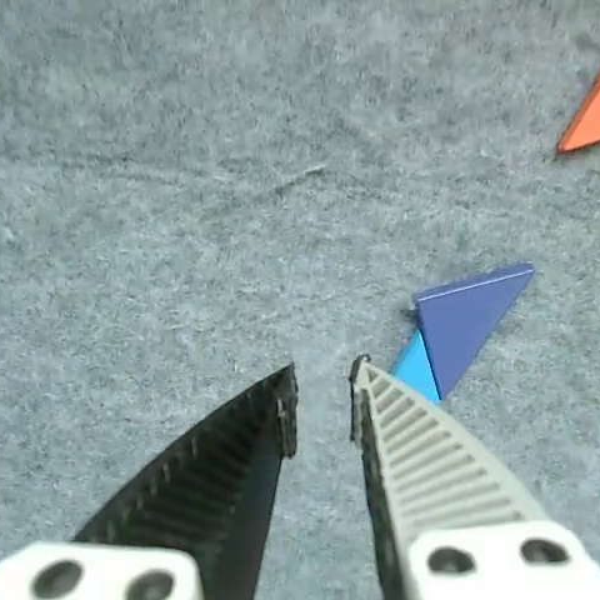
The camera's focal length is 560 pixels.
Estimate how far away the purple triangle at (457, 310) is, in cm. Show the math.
Real span ≈ 3.0 cm
Opposite edges: (427, 289), (490, 333)
Span in the image = √((490 - 427)² + (333 - 289)²) = 77 px
Distance = focal length · real span / span in the image = 560 · 3.0 / 77 = 21.8 cm
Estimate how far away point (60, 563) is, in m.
0.073
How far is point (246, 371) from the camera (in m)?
0.241
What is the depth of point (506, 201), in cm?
21.6
